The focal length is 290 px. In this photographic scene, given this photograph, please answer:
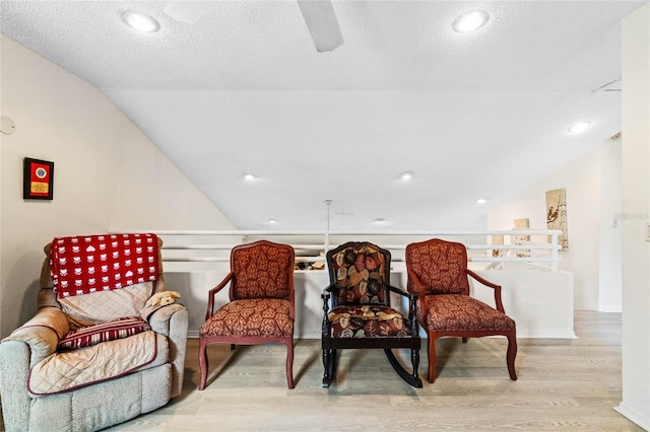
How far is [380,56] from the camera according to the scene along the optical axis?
210 centimetres

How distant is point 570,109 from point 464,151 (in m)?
0.99

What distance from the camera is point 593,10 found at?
1.69 meters

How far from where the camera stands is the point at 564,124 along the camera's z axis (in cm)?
308

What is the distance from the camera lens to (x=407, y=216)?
18.2ft

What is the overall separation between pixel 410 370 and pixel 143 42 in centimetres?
303

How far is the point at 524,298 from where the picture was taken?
289 centimetres

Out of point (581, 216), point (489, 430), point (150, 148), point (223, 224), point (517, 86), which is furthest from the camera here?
point (223, 224)

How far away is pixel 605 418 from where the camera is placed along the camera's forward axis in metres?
1.70

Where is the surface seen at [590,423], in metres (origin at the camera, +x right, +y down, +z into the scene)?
(1.52, 1.19, 1.66)

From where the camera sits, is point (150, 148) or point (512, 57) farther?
point (150, 148)

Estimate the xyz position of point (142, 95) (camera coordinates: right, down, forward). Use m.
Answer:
(-1.69, -1.12, 2.70)

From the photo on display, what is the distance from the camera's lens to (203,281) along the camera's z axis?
2883mm

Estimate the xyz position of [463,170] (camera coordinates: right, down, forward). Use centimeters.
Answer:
(184, -60, 386)

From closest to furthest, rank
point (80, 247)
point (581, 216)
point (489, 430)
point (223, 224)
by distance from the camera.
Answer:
point (489, 430) < point (80, 247) < point (581, 216) < point (223, 224)

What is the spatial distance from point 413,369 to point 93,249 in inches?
96.0

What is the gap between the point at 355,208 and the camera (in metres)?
5.11

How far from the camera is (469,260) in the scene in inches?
114

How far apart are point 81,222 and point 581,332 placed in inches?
194

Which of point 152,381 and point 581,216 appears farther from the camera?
point 581,216

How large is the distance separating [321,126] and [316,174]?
977 mm

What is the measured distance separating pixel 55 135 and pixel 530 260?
4369 millimetres

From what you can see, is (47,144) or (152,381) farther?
(47,144)
